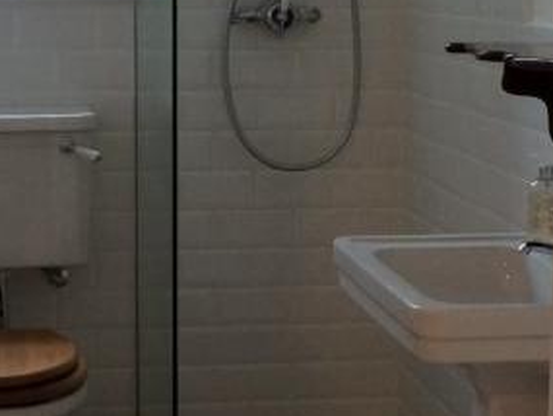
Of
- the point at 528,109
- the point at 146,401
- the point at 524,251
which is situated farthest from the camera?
the point at 146,401

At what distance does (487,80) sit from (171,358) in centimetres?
91

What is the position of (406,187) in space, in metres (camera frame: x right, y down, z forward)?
(0.33, -0.05, 4.02)

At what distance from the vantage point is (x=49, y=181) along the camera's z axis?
371cm

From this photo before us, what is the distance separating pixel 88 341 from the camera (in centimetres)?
400

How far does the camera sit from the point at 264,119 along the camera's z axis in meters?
3.92

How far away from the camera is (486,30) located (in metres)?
3.41

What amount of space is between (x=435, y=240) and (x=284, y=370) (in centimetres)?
148

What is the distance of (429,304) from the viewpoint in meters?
2.20

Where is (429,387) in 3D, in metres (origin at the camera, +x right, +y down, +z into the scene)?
(0.37, 0.44, 3.82)

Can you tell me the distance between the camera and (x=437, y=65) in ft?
12.3

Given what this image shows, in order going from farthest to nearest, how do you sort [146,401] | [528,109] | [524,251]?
[146,401]
[528,109]
[524,251]

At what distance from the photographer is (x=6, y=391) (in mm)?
3387

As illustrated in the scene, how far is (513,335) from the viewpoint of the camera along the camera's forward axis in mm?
2204

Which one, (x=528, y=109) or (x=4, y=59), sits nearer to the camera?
(x=528, y=109)

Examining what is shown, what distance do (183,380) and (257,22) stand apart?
0.95 meters

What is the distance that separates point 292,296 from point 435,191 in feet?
1.61

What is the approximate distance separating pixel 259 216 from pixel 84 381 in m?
0.70

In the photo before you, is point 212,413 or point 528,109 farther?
point 212,413

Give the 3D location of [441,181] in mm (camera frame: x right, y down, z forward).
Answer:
(393, -62, 3737)

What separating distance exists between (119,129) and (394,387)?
0.99 metres

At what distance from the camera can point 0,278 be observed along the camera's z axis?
12.6 ft

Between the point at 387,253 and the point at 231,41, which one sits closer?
the point at 387,253
